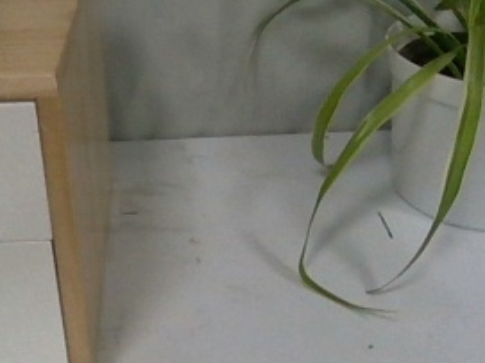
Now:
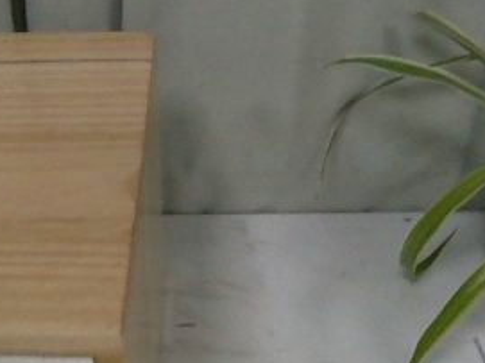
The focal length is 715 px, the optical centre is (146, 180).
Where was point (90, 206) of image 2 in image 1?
[35, 25]
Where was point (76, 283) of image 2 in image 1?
[22, 55]
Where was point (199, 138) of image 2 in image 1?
[139, 62]
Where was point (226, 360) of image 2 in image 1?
[164, 234]
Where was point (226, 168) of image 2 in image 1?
[164, 91]
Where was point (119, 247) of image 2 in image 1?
[56, 41]
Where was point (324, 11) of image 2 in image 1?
out of view
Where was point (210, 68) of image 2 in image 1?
out of view
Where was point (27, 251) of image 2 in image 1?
out of view
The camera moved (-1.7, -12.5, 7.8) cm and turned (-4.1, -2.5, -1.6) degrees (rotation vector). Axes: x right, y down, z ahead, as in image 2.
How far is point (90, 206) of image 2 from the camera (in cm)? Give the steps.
Match in image 1: (35, 25)
Lens distortion: small
Without the rotation = (35, 25) rotated by (4.1, 2.5, 1.6) degrees = (70, -31)
Shift in y = -31 − 206 = -237 px
Pixels from centre = -31 − 180 = -211 px
Depth = (focal length × move down − pixels from centre × move ahead) ÷ shift = (715 × (-12.5) − (-211) × 7.8) ÷ (-237) = (-8937.5 − (-1645.8)) ÷ (-237) = -7291.7 ÷ (-237) = 30.8 cm
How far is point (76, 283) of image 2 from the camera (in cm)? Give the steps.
Match in image 1: (22, 55)
Lens distortion: small
Without the rotation = (22, 55) rotated by (4.1, 2.5, 1.6) degrees = (57, -1)
Shift in y = -1 − 283 = -284 px
Pixels from centre = -1 − 180 = -181 px
Depth = (focal length × move down − pixels from centre × move ahead) ÷ shift = (715 × (-12.5) − (-181) × 7.8) ÷ (-284) = (-8937.5 − (-1411.8)) ÷ (-284) = -7525.7 ÷ (-284) = 26.5 cm
